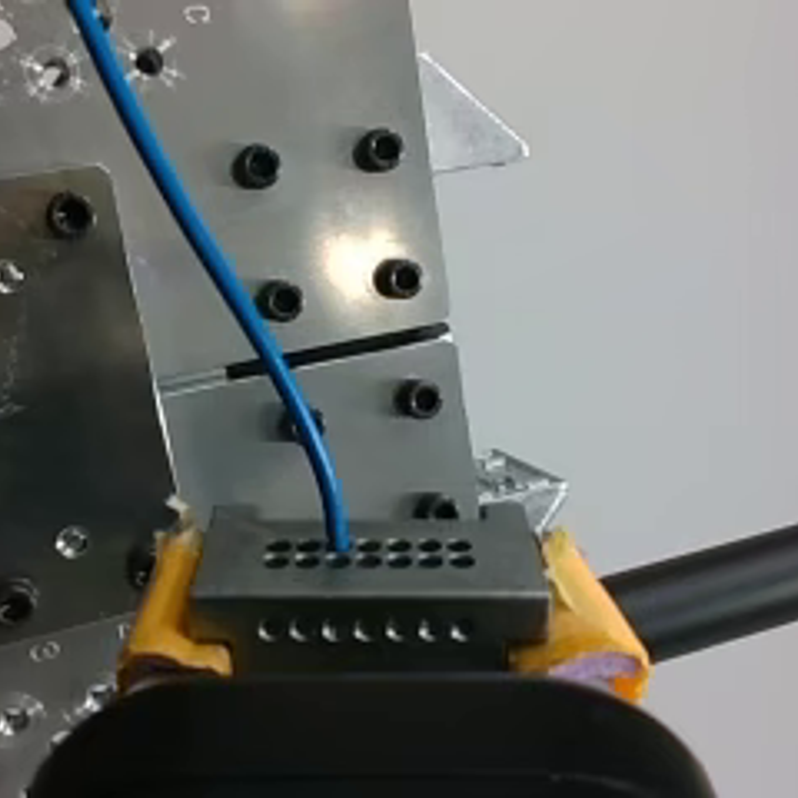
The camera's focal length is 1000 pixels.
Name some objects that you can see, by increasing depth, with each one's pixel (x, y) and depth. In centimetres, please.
1. small rectangular metal plate: [407, 593]; 11.2 cm
2. black hex screw: [71, 217]; 21.2 cm
3. black hex screw: [254, 167]; 22.6 cm
4. black hex screw: [141, 563]; 23.0 cm
5. black hex screw: [280, 300]; 23.3 cm
6. black hex screw: [380, 151]; 23.4 cm
7. small rectangular metal plate: [227, 443]; 23.5 cm
8. black hex screw: [397, 277]; 24.1 cm
9. black hex screw: [417, 397]; 24.6 cm
10. black hex screw: [437, 507]; 25.1 cm

